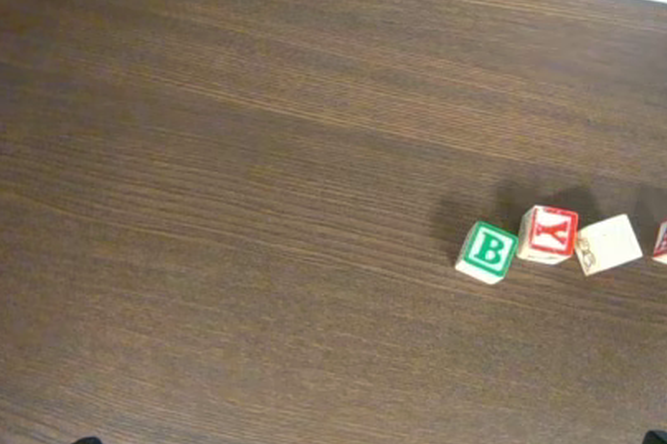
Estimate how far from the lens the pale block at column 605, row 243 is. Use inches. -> I'd say 14 in.
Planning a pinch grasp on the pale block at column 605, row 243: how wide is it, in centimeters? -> roughly 4 cm
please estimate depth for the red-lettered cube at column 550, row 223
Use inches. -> Close to 14 in.
